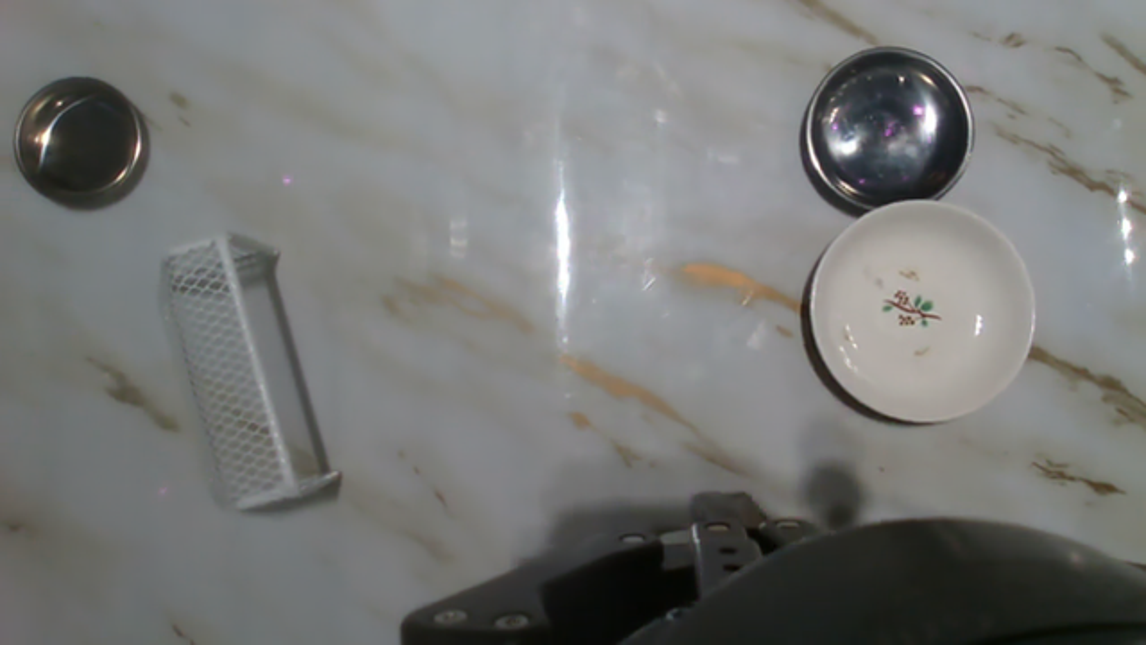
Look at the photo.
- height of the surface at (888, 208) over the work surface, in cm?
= 1.9
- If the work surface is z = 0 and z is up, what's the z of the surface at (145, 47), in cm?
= 0.0
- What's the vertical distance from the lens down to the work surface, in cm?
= 39.3
